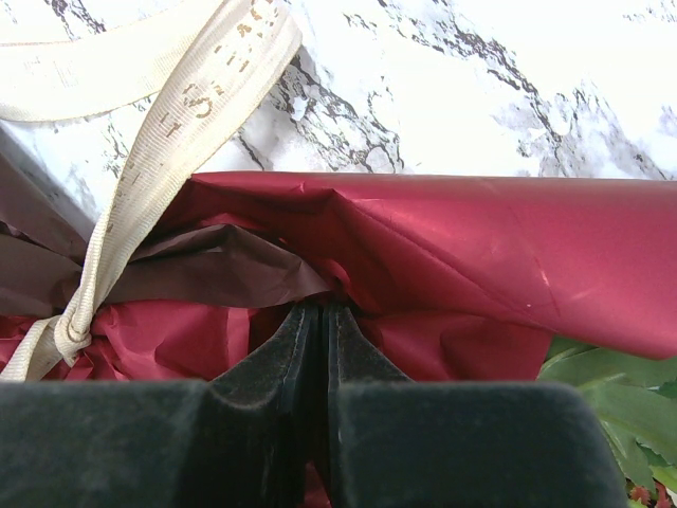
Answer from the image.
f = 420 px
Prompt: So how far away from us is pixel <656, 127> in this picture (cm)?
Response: 14.9 centimetres

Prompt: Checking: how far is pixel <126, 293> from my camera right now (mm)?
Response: 124 millimetres

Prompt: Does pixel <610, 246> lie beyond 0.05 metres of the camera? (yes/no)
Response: Yes

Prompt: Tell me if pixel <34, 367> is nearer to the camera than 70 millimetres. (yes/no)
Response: No

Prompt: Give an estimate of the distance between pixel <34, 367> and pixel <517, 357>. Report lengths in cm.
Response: 13.7 centimetres

